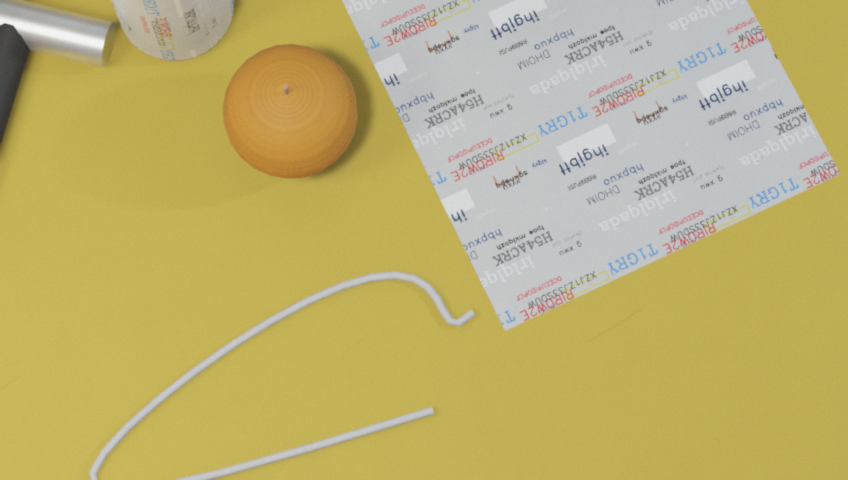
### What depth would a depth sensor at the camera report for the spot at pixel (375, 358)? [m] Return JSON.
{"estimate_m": 1.21}

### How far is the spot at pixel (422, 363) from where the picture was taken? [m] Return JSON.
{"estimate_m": 1.21}

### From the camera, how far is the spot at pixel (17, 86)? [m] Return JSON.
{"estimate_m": 1.23}

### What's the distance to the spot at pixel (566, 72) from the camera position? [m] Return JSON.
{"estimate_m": 1.25}

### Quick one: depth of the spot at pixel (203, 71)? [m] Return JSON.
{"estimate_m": 1.25}

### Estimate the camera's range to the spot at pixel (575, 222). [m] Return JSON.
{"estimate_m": 1.23}

